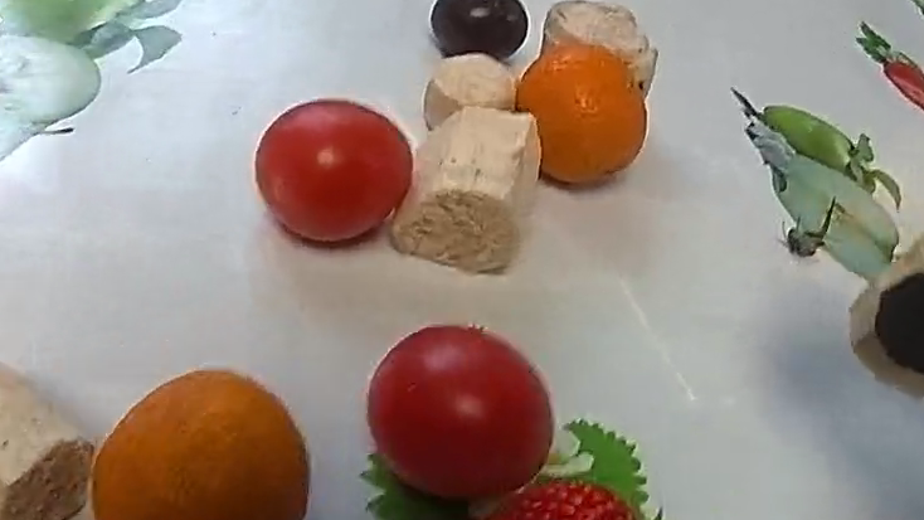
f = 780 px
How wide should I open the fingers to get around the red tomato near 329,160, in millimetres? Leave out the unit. 33
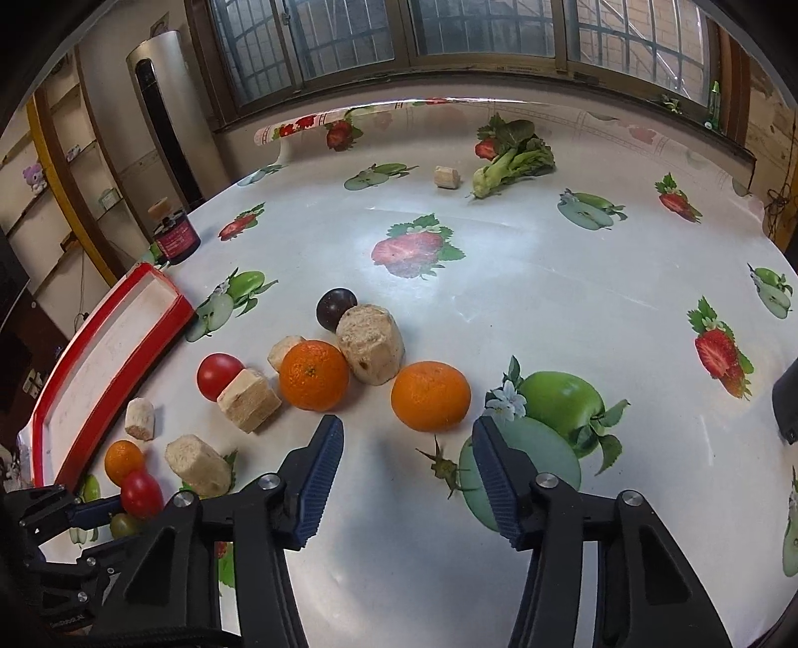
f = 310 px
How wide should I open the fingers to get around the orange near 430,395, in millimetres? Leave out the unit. 35
